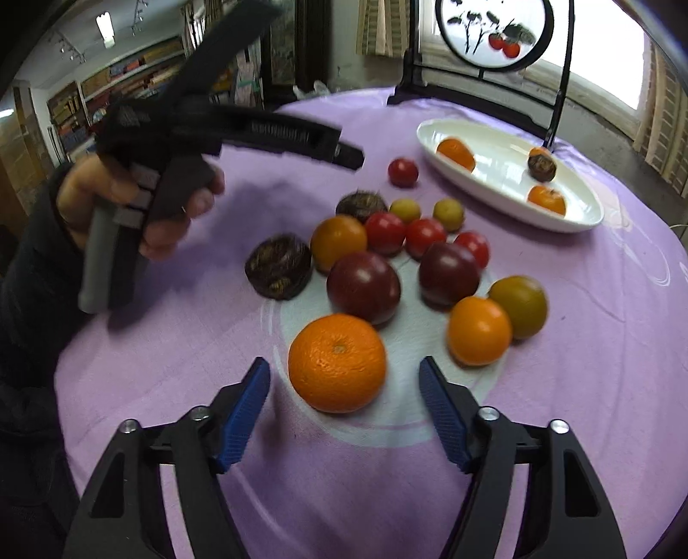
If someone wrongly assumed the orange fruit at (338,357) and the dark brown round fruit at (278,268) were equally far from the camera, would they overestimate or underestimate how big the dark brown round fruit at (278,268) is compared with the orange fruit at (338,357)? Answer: underestimate
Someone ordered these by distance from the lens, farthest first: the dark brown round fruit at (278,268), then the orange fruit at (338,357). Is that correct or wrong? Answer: correct
